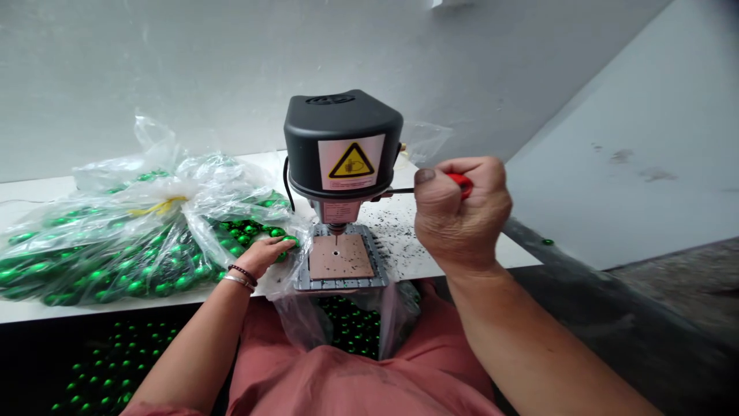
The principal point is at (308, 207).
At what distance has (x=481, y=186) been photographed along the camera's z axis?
0.121m

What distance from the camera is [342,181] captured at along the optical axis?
0.126 metres

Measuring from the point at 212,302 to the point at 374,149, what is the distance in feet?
0.979

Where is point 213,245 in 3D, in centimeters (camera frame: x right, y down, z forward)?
(-17.6, 9.3, 33.5)

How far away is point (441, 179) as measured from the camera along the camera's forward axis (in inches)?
4.78

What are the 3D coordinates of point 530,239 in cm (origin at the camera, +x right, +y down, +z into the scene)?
(136.4, 25.6, 110.1)

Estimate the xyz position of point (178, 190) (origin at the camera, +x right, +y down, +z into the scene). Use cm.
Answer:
(-26.8, -4.8, 37.3)

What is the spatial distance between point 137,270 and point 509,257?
686 mm

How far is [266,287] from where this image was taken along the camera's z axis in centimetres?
34.0

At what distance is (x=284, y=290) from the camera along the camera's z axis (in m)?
0.310

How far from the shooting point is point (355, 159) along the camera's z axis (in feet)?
0.368

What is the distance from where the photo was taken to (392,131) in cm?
11.8

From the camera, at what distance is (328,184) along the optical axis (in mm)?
129

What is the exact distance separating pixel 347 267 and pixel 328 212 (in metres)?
0.194

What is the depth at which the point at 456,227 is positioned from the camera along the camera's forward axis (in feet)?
0.414

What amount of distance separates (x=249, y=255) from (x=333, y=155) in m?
0.261
